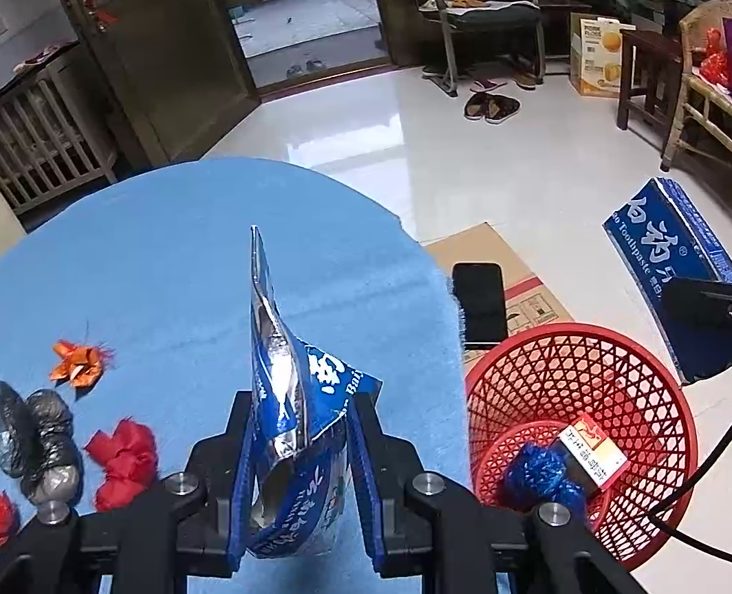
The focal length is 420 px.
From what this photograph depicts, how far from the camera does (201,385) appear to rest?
34.1cm

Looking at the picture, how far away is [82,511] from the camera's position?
0.863 feet

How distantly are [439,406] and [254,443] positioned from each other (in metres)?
0.220

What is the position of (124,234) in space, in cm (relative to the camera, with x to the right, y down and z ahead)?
(-34.6, -9.3, 53.3)

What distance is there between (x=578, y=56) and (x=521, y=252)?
4.731 feet

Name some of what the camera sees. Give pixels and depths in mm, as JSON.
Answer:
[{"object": "orange wrapper", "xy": [80, 365], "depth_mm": 348}, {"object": "cardboard box", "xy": [519, 279], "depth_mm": 600}, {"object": "torn blue toothpaste box", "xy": [292, 416], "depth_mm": 102}, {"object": "blue table", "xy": [175, 265], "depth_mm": 458}, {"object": "black bag", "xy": [27, 441], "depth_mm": 254}, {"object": "basket", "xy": [581, 375], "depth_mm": 405}]

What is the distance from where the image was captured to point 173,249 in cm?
48.2

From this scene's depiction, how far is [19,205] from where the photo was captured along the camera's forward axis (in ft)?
5.806

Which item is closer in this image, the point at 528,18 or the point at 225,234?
the point at 225,234

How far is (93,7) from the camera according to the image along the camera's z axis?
1161mm

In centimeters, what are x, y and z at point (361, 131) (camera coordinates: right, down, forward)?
(-0.3, -78.2, 190.1)

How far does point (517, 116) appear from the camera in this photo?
1.789 metres

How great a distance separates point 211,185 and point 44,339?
32.3 centimetres

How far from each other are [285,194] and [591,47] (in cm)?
208.3

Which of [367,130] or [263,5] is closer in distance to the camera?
[367,130]

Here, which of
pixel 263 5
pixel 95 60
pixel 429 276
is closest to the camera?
pixel 429 276

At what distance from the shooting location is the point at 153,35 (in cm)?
151.9

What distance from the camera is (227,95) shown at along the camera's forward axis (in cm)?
213.2
